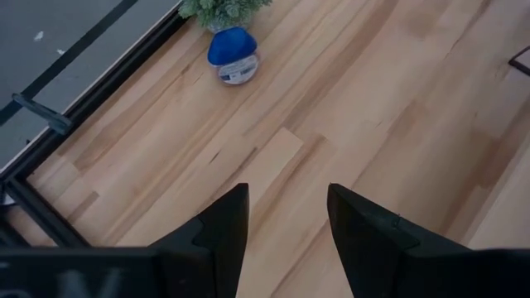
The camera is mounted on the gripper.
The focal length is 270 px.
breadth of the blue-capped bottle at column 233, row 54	6.6 centimeters
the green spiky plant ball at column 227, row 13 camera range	36.7 centimeters
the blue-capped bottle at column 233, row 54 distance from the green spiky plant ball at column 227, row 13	6.2 centimeters
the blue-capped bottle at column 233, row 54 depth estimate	35.7 centimeters
